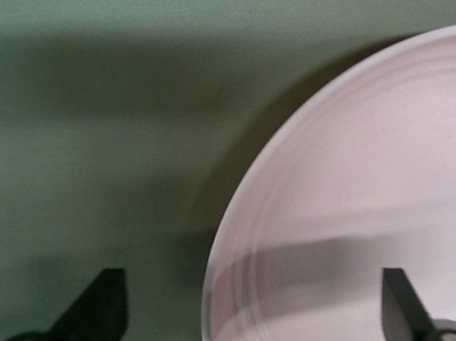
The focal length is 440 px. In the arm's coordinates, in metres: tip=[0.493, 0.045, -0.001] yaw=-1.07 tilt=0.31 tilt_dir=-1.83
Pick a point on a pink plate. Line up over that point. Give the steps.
Pink plate: pixel (449, 164)
Where the gripper would land: (253, 273)
Offset right in the image ≈ 0.080 m
Offset up in the image ≈ 0.035 m
Image right, in the arm's axes = (cos(yaw), sin(yaw)) = (cos(-1.07), sin(-1.07)) = (0.480, -0.877)
Image up, in the arm's axes = (-sin(yaw), cos(yaw)) = (0.877, 0.480)
Move = offset right × image right + offset up × image up = 0.080 × (0.480, -0.877) + 0.035 × (0.877, 0.480) = (0.069, -0.053) m
New position = tip + move = (0.493, 0.045) + (0.069, -0.053) = (0.562, -0.008) m
Distance to move = √(0.069² + (-0.053)²) = 0.087 m
Lined up already (within 0.02 m)? 0.087 ≥ 0.02, so no
